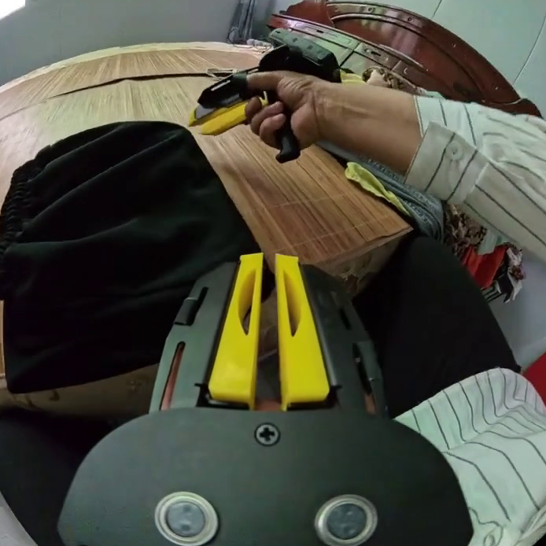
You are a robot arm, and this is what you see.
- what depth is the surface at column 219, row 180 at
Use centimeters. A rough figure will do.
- 33cm
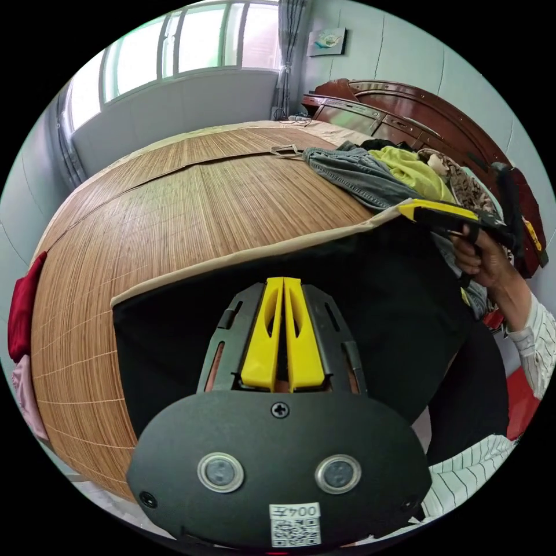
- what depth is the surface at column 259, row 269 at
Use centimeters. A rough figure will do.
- 21cm
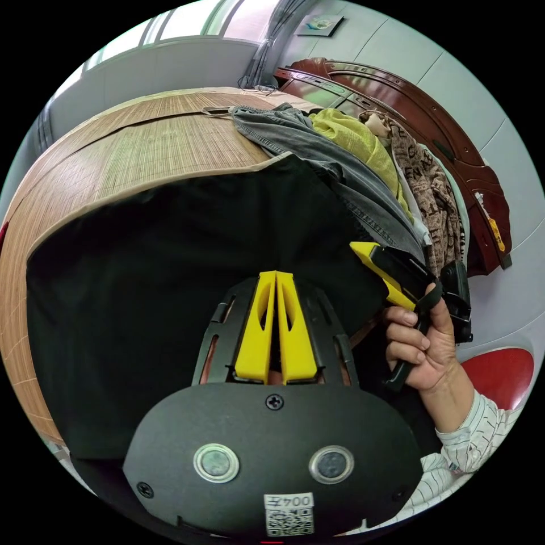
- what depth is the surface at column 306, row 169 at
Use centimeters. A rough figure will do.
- 23cm
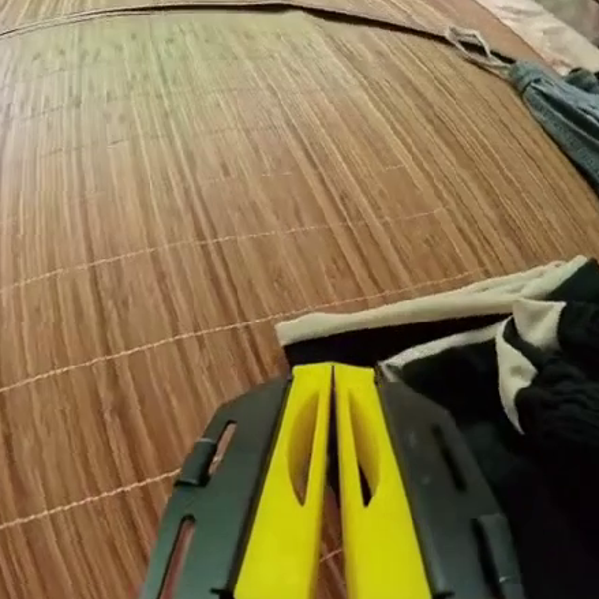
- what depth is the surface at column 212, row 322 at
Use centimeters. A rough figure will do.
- 26cm
